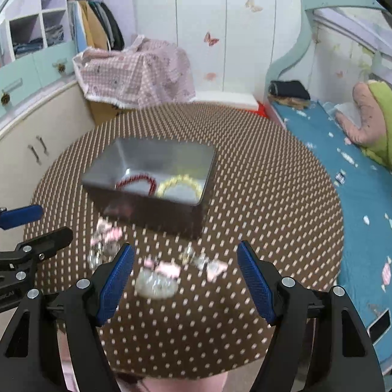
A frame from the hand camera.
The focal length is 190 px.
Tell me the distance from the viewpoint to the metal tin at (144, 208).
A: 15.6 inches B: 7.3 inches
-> B
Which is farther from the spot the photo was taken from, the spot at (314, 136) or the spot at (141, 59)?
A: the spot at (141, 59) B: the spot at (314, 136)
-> B
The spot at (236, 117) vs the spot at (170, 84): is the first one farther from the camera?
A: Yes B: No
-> B
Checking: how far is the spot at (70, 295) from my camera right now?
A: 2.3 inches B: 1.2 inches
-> A
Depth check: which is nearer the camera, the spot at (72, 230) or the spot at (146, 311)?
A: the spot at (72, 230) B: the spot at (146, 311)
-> B
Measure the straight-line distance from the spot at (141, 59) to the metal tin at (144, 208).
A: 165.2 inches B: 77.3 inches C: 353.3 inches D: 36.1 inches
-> D
